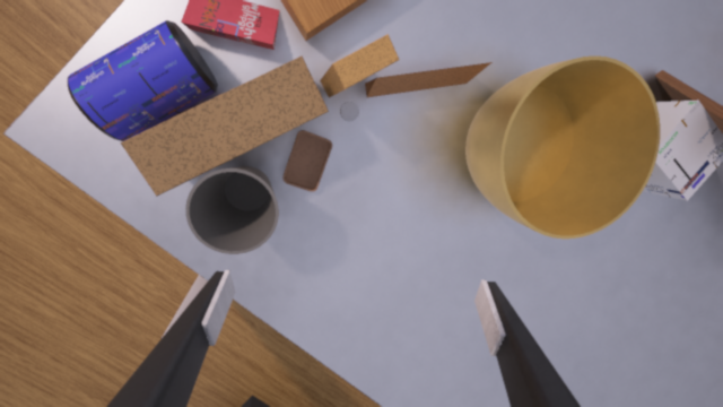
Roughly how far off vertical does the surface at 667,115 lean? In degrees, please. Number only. 0
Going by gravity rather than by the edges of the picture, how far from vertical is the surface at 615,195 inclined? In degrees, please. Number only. 2
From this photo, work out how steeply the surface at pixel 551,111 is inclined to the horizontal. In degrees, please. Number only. 0
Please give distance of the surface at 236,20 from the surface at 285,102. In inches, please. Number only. 4.8
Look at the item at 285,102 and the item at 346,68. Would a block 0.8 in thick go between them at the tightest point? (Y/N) N
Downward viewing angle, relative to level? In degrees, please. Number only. 73
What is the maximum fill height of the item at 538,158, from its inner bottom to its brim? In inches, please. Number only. 4.1
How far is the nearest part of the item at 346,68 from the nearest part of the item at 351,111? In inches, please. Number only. 0.5
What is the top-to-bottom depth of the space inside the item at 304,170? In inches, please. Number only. 0.3
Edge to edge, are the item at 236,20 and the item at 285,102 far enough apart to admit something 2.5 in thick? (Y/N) N
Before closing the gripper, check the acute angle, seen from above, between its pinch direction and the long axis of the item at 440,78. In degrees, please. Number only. 10
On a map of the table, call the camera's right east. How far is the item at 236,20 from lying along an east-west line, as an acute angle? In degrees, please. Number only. 11
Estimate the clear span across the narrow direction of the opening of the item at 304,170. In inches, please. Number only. 1.5
